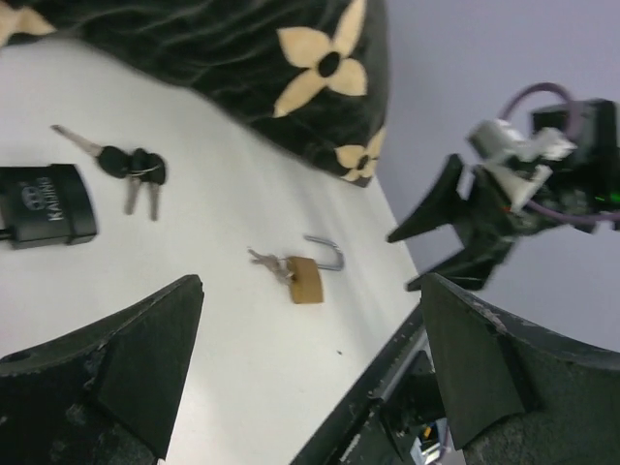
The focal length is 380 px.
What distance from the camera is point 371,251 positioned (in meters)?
0.647

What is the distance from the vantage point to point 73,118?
1.007ft

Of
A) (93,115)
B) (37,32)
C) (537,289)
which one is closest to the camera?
(37,32)

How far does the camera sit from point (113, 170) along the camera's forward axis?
0.314 meters

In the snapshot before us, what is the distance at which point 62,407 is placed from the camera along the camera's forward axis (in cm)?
6.7

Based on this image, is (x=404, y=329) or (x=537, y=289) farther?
(x=537, y=289)

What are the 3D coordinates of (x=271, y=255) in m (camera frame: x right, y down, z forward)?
(-0.051, 0.027, 0.441)

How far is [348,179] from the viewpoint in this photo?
0.647 metres

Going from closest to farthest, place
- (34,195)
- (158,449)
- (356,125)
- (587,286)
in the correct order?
(158,449), (34,195), (356,125), (587,286)

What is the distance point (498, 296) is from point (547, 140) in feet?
1.785

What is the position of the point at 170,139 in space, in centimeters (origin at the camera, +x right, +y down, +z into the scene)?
(-14.8, -9.3, 38.1)

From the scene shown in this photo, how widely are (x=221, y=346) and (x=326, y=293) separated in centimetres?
18.9

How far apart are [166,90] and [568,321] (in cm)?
78.8

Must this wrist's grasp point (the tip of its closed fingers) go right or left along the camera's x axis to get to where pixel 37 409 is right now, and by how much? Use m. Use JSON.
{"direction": "left", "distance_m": 0.043}

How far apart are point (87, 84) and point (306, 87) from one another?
23.1cm

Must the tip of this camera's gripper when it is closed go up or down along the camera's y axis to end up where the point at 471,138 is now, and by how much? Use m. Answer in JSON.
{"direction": "up", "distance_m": 0.099}

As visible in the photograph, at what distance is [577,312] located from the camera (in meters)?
0.707

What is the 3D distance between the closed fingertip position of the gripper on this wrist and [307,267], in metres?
0.310

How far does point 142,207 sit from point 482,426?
313 millimetres

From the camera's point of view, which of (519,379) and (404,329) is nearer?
(519,379)

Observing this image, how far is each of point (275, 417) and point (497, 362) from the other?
0.325 metres

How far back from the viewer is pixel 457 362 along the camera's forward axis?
0.358 ft

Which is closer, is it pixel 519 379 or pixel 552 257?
pixel 519 379

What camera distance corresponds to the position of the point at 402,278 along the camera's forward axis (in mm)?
710

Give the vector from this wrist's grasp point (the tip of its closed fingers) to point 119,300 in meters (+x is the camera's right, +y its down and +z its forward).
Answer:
(-0.147, 0.033, 0.137)

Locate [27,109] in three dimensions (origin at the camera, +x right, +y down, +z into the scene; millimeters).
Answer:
(-217, -92, 281)

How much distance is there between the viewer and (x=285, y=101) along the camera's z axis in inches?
18.04
